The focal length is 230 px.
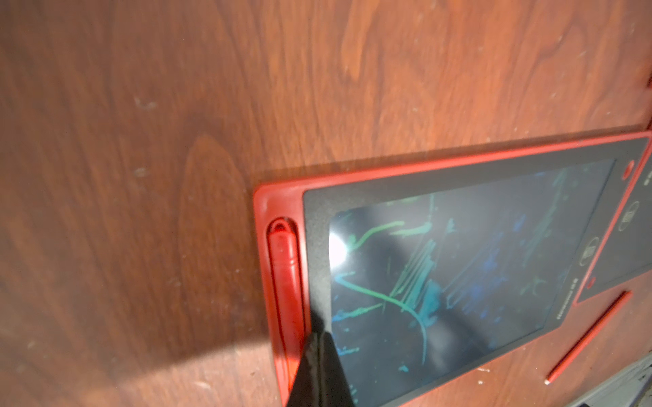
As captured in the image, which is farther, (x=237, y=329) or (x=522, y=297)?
(x=522, y=297)

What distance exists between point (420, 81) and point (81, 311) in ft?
0.40

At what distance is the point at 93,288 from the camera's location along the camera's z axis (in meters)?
0.07

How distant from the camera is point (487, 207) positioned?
10.3cm

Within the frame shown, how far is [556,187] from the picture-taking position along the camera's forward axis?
4.46 inches

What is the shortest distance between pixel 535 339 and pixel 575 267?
0.07 metres

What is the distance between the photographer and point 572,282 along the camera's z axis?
15.6cm

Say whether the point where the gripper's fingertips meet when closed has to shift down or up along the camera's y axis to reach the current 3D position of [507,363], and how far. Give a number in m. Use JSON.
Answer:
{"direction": "down", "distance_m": 0.065}

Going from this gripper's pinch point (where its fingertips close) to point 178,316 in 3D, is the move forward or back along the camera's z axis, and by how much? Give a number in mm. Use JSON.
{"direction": "back", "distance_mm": 18}

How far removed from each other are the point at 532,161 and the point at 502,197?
1.9 centimetres

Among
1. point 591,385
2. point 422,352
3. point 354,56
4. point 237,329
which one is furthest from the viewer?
point 591,385

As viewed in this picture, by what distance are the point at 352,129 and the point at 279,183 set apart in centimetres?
2.8

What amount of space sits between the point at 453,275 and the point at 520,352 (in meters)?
0.14

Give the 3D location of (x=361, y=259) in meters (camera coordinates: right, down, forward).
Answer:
(0.016, 0.019, 0.089)

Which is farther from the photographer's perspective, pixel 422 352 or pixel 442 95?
pixel 422 352

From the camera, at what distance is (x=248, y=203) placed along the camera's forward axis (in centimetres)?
7.1

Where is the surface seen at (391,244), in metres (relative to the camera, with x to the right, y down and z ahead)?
(0.028, 0.013, 0.092)

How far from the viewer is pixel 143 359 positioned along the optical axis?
79 mm

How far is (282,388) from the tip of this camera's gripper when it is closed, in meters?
0.03

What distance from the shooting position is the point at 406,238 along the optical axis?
9.4 centimetres

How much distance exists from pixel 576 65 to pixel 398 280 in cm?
11.0

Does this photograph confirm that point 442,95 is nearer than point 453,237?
Yes

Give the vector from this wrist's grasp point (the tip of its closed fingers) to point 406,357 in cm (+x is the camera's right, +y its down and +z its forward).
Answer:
(4.6, 2.4, 2.7)

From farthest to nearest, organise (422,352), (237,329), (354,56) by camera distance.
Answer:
(422,352) > (237,329) > (354,56)

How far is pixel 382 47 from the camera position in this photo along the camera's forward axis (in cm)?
6.7

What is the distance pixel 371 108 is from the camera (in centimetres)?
7.2

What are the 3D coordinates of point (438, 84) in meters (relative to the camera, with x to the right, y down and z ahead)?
(0.039, -0.039, 0.077)
